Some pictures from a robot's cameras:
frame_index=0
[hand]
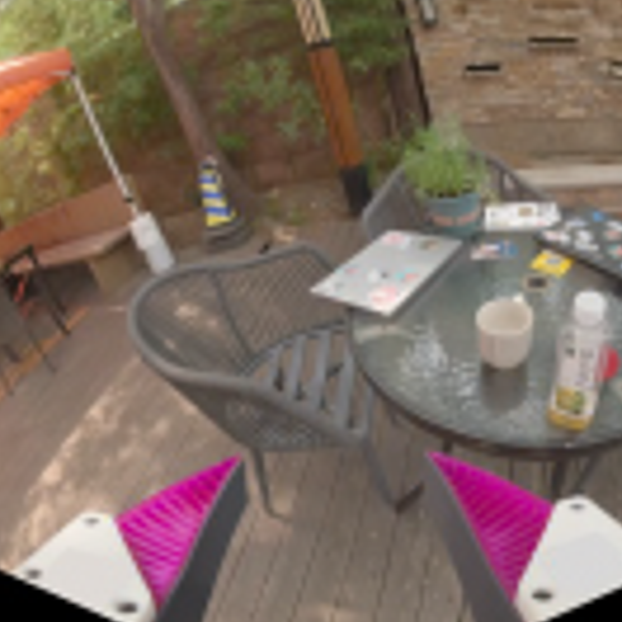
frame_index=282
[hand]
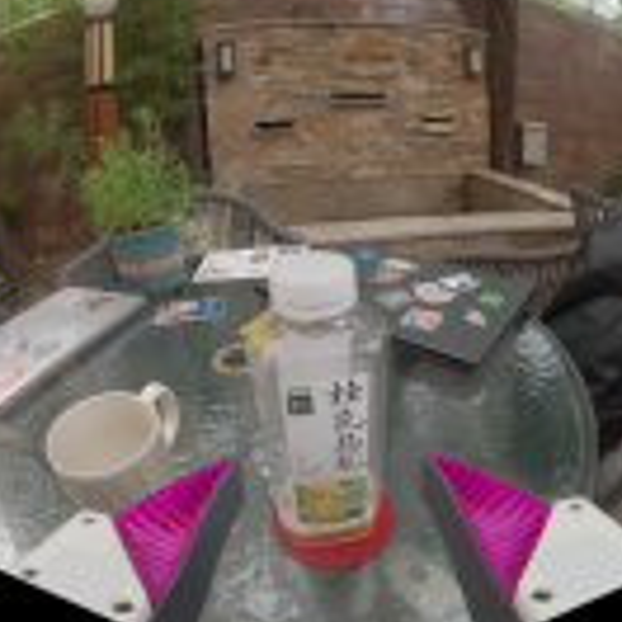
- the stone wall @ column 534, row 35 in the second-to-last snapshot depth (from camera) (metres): 2.52
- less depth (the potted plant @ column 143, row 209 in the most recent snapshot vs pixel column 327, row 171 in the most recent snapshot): potted plant @ column 143, row 209 in the most recent snapshot
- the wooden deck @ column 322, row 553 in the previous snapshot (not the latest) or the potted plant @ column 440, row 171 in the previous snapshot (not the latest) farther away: wooden deck
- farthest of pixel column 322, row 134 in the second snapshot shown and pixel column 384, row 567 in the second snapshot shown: pixel column 322, row 134 in the second snapshot shown
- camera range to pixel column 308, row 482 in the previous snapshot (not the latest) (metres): 1.41
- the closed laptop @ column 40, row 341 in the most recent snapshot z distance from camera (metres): 0.50
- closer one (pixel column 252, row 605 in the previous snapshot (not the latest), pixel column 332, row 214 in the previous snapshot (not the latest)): pixel column 252, row 605 in the previous snapshot (not the latest)
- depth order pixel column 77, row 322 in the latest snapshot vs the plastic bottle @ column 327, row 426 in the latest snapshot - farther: pixel column 77, row 322 in the latest snapshot
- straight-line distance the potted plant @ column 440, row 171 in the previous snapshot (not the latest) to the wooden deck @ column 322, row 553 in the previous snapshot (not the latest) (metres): 1.16
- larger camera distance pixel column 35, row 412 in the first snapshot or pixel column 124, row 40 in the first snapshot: pixel column 124, row 40 in the first snapshot
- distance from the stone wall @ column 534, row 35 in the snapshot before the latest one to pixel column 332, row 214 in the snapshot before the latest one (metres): 2.53
